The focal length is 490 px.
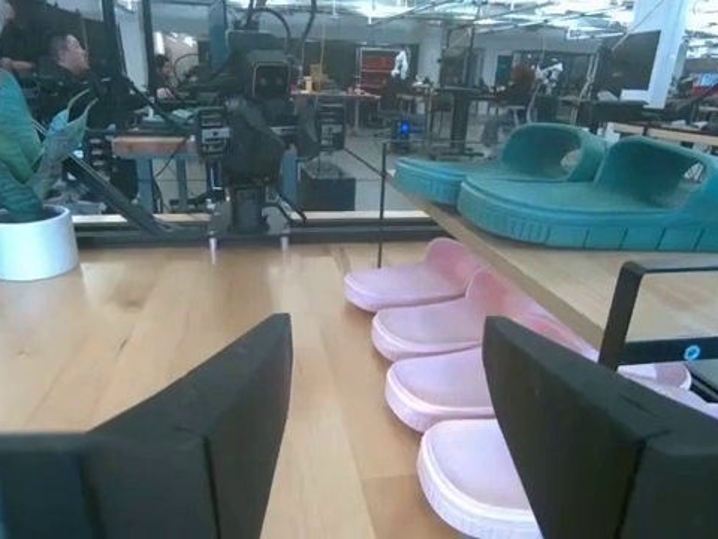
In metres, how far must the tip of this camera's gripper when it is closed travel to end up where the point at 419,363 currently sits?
0.311

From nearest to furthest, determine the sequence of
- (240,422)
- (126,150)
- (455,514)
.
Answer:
1. (240,422)
2. (455,514)
3. (126,150)

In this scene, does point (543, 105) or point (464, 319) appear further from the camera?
point (543, 105)

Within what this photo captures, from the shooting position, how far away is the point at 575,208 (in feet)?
1.011

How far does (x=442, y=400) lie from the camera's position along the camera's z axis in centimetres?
36.8

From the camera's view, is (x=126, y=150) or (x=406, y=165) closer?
(x=406, y=165)

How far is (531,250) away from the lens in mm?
304

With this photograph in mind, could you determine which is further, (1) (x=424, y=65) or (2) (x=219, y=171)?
(1) (x=424, y=65)

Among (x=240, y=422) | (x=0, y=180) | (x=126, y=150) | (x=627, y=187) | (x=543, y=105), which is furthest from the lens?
(x=543, y=105)

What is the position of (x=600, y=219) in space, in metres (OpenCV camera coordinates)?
(0.150, -0.031, 0.306)

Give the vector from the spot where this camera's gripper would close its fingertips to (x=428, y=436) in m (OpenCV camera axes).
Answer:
(0.039, 0.091, 0.212)

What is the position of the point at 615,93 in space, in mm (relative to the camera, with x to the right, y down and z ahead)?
(1519, -1042, 2913)

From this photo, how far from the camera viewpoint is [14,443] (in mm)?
36

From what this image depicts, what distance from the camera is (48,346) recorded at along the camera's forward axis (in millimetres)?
453

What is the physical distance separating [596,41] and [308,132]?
3.124 metres

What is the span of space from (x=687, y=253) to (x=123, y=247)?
68.5 cm

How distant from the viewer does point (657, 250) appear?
328mm

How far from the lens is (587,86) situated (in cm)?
308.4

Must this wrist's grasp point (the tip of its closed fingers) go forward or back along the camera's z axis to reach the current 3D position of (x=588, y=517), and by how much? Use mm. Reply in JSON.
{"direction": "back", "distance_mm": 39}

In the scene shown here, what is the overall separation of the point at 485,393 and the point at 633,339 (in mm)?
183

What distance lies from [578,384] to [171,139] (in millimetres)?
1695

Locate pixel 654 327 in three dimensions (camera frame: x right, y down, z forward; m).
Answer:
(0.134, 0.026, 0.223)

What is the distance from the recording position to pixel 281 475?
32.3 centimetres

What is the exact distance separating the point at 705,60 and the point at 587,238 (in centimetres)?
343.2

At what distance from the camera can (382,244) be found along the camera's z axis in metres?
0.731

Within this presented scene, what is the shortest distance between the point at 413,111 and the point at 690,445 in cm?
352.8

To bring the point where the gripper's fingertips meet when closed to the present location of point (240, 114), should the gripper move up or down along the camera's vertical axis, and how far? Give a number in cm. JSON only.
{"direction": "up", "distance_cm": 19.6}
